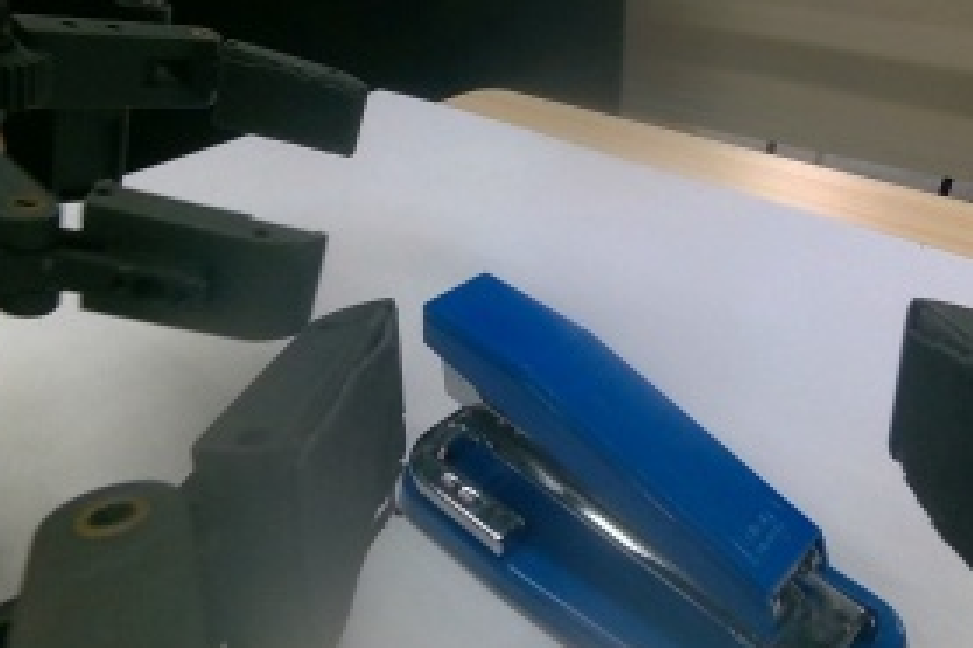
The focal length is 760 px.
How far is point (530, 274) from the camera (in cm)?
32.5
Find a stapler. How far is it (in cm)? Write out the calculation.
Pixel: (579, 492)
Endpoints: (550, 628), (710, 437)
Apparent span = sqrt((710 - 550)^2 + (628 - 437)^2) = 249 px
Real span ≈ 6.1 cm
Depth = focal length * real span / apparent span = 760 * 6.1 / 249 = 18.6 cm
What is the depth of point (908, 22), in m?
1.277
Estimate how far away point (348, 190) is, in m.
0.407
